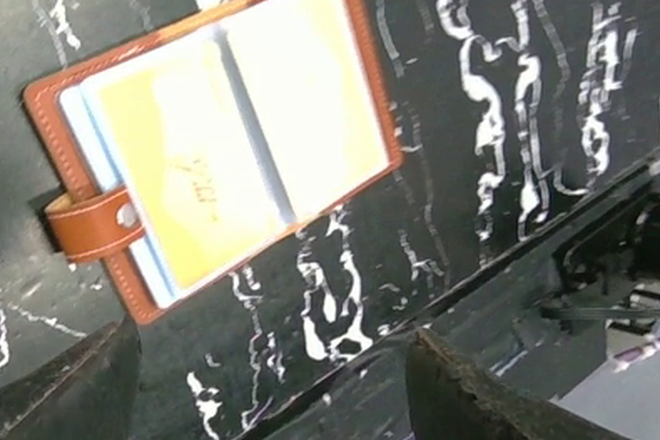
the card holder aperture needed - 9.9 cm.
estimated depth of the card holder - 27.3 cm.
